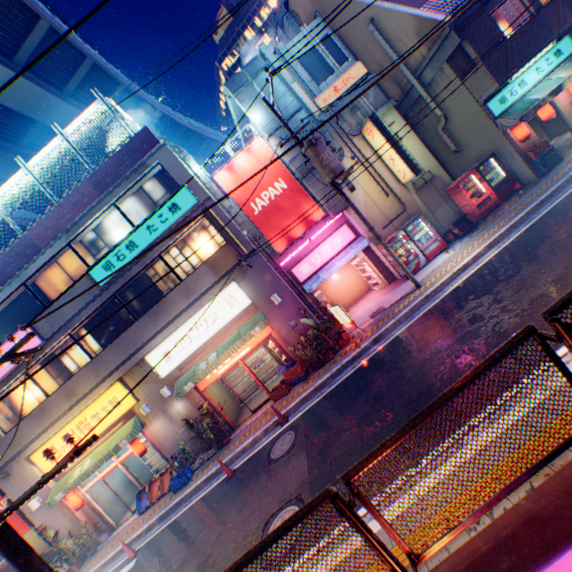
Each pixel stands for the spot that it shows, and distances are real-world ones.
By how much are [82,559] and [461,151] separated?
26839 millimetres

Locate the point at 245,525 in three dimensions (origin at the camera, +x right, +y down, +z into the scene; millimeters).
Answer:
(-1060, 6257, 7457)

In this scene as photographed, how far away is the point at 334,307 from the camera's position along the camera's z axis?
11984mm

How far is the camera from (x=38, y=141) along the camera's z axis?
22.8 metres

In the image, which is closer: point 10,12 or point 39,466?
point 39,466

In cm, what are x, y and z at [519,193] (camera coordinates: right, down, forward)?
(1037, -410, 1269)

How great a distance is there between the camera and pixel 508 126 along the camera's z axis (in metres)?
12.0

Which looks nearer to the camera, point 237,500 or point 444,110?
point 237,500

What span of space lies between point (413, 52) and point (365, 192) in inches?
421

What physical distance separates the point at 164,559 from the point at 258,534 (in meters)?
4.58

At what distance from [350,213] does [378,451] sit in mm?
12948

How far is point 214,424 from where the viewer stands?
44.0 feet

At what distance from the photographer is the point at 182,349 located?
1304 cm

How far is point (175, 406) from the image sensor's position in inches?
526

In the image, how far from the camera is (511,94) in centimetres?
1220

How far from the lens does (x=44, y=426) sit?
13.1 metres

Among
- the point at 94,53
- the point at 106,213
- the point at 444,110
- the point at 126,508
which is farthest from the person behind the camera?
the point at 94,53

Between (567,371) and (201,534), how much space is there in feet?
33.7

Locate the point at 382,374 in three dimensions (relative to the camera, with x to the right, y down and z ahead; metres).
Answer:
(2.96, 2.74, 8.82)

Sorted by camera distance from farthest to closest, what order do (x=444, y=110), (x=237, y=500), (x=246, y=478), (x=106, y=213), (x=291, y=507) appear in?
(x=444, y=110) → (x=106, y=213) → (x=246, y=478) → (x=237, y=500) → (x=291, y=507)

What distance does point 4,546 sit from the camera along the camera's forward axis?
3.37 m

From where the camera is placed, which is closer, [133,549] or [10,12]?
[133,549]

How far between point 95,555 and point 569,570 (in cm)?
1794
